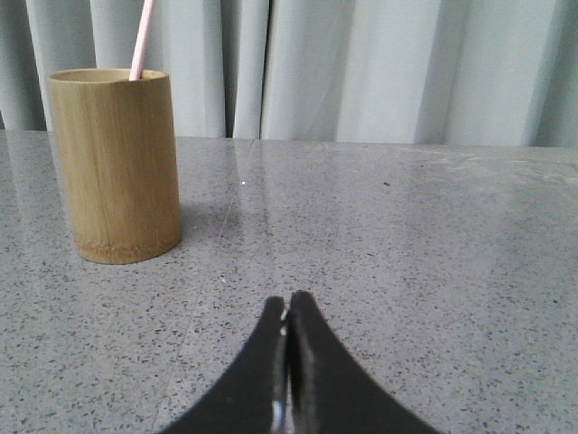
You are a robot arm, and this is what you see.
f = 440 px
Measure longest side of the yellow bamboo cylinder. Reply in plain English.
Somewhere around 15 centimeters.

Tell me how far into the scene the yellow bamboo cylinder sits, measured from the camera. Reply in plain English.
I'd say 28 centimeters.

